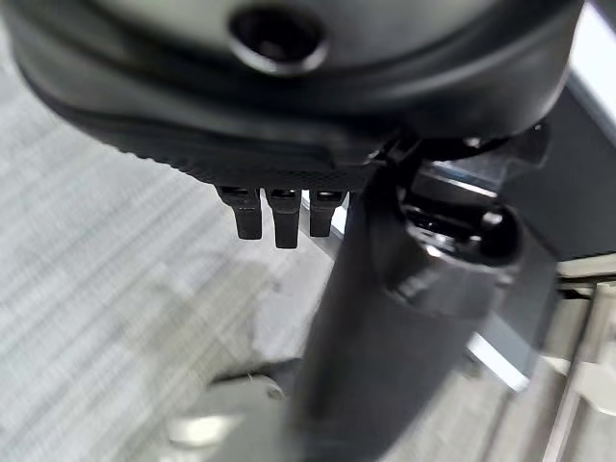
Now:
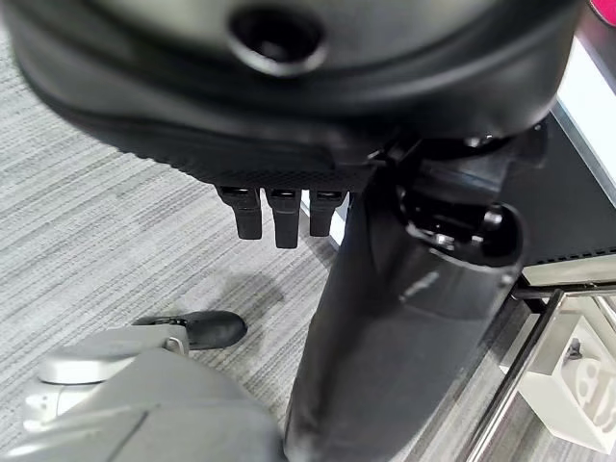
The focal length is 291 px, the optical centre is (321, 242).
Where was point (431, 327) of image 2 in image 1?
on the gripper
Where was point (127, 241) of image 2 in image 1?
[187, 309]
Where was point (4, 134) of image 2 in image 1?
[51, 227]
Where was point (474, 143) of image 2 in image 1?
on the gripper
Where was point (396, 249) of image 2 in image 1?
on the gripper
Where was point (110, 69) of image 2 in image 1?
on the gripper
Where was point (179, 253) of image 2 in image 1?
[237, 311]
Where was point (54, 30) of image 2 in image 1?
on the gripper
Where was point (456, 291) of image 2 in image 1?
on the gripper
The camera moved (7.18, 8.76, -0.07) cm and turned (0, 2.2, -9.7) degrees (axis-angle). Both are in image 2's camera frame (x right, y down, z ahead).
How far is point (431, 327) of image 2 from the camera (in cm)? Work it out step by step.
Match in image 1: it moves with the camera, so can't triangulate
Depth ≈ 6.8 cm
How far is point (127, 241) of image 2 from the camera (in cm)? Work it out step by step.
Match in image 1: (187, 309)
Lens distortion: small
With the camera's turn undone = (187, 309) rotated by (0, -2.2, 9.7) degrees = (164, 285)
Parallax in y = 285 - 241 = 44 px
Pixels from centre = 285 - 242 = 43 px
Depth = (focal length · move down - pixels from centre · move ahead) / parallax = (291 · 8.76 - 43 · (-0.07)) / 44 = (2549.16 - (-3.01)) / 44 = 2552.17 / 44 = 58.0 cm
